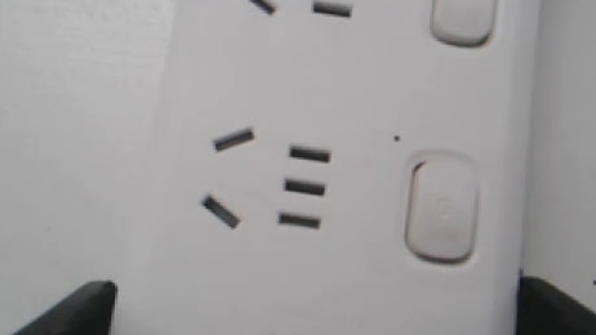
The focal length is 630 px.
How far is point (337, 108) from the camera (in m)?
0.107
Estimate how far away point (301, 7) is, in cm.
11.1
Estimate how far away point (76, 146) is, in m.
0.141
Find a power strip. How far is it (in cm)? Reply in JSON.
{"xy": [315, 324], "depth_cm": 9.8}
